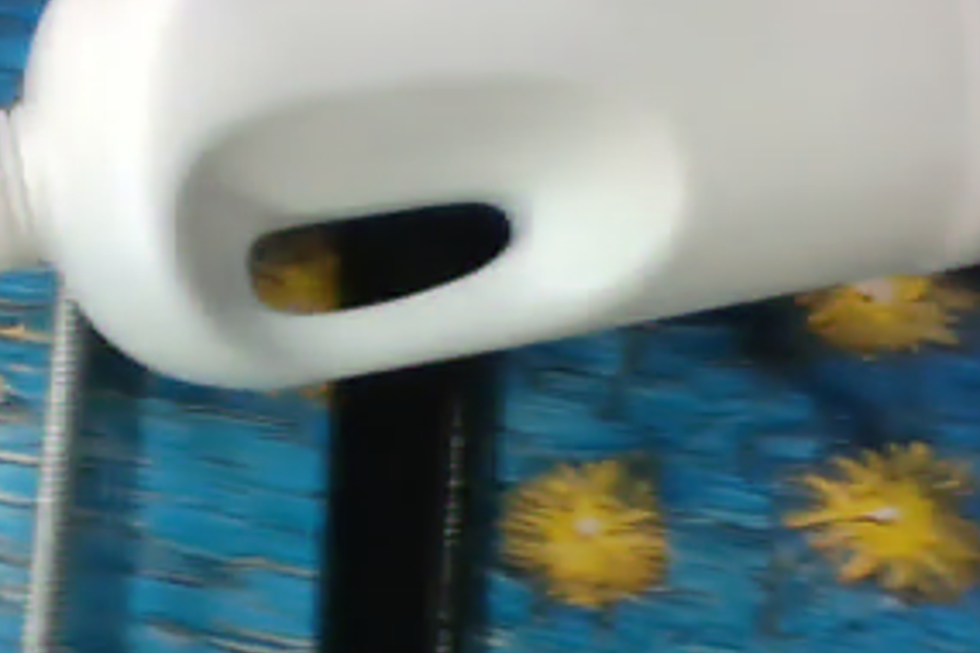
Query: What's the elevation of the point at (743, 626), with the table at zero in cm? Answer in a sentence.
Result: It's 0.0 centimetres up.
